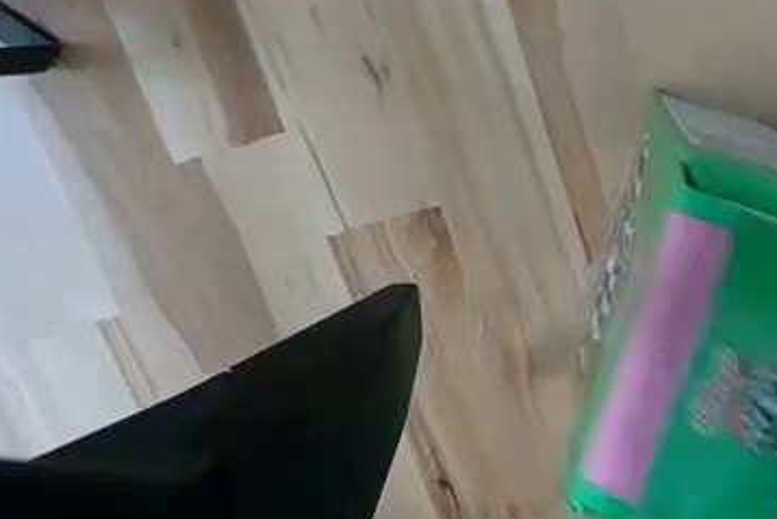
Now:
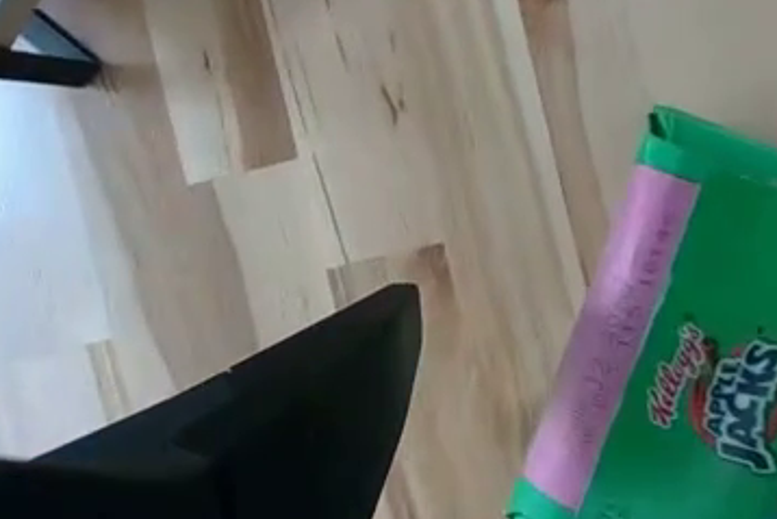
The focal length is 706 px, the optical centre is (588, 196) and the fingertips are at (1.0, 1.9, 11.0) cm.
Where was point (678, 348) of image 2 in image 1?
[717, 370]
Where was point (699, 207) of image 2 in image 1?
[733, 252]
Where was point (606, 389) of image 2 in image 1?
[654, 405]
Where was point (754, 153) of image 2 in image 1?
out of view
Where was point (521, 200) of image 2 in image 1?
[513, 161]
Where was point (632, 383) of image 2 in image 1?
[678, 401]
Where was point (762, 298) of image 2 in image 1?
out of view
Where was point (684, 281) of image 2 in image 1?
[721, 315]
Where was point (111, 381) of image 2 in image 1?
[127, 352]
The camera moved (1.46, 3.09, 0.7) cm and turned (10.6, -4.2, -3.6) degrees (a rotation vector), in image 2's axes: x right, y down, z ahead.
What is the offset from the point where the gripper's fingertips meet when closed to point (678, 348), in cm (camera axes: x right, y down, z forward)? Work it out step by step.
Same point in image 1: (717, 370)
Lens distortion: small
Without the rotation = (717, 370) rotated by (-10.6, 4.2, 3.6) degrees = (766, 532)
Parallax in y = 532 - 348 = 184 px
Pixels from centre = 532 - 196 = 336 px
Depth = (focal length * move down - pixels from centre * move ahead) / parallax = (706 * 3.09 - 336 * 0.7) / 184 = (2181.54 - 235.2) / 184 = 1946.34 / 184 = 10.6 cm
Right of the camera = (x - centre x) * depth / focal length = (678 - 588) * 10.6 / 706 = 1.4 cm
Down from the camera = (y - centre y) * depth / focal length = (348 - 196) * 10.6 / 706 = 2.3 cm
From the fingertips = (right, down, depth) - fingertips = (1.4, 2.3, 10.6) - (1.0, 1.9, 11.0) = (0.4, 0.4, -0.4) cm
Between the fingers? yes
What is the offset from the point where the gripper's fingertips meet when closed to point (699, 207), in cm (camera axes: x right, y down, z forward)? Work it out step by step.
Same point in image 1: (733, 252)
Lens distortion: small
Without the rotation = (733, 252) rotated by (-10.6, 4.2, 3.6) degrees = (786, 401)
Parallax in y = 401 - 207 = 194 px
Pixels from centre = 401 - 196 = 205 px
Depth = (focal length * move down - pixels from centre * move ahead) / parallax = (706 * 3.09 - 205 * 0.7) / 194 = (2181.54 - 143.5) / 194 = 2038.04 / 194 = 10.5 cm
Right of the camera = (x - centre x) * depth / focal length = (699 - 588) * 10.5 / 706 = 1.7 cm
Down from the camera = (y - centre y) * depth / focal length = (207 - 196) * 10.5 / 706 = 0.2 cm
From the fingertips = (right, down, depth) - fingertips = (1.7, 0.2, 10.5) - (1.0, 1.9, 11.0) = (0.7, -1.7, -0.5) cm
Between the fingers? maybe
